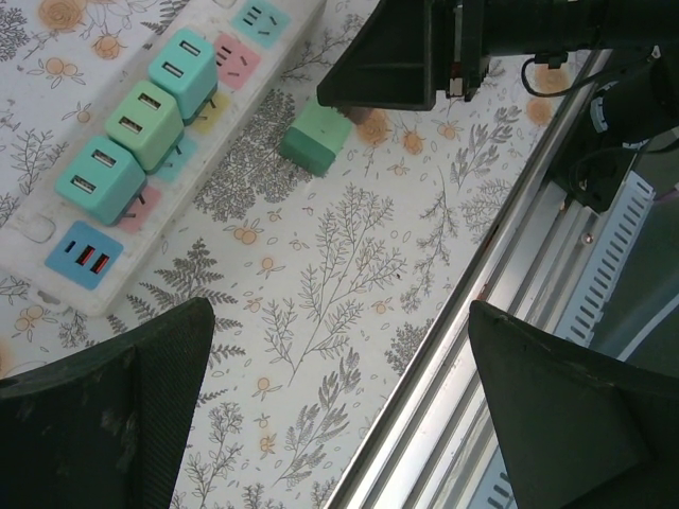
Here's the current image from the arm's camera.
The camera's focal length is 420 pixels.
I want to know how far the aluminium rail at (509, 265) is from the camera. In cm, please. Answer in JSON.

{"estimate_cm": 37.1}

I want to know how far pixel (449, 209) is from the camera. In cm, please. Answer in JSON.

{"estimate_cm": 36.2}

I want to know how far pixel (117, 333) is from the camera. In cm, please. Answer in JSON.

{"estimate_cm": 28.5}

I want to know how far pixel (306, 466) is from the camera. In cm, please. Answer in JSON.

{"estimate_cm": 30.3}

